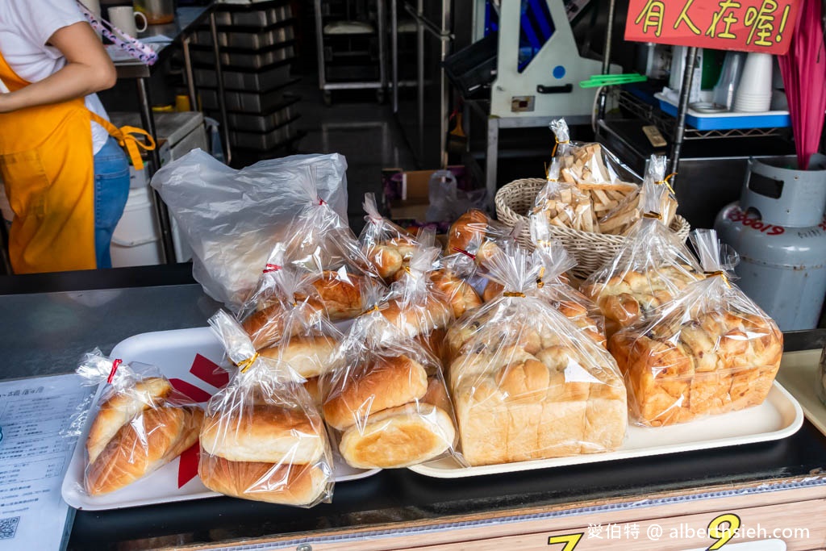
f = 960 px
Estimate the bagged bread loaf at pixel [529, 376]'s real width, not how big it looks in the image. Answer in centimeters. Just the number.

20.3

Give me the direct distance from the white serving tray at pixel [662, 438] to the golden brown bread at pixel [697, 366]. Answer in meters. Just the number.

0.080

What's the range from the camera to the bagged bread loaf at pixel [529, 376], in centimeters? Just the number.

93.0

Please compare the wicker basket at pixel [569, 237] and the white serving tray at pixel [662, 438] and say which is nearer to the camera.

white serving tray

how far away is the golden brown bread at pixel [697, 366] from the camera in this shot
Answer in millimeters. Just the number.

966

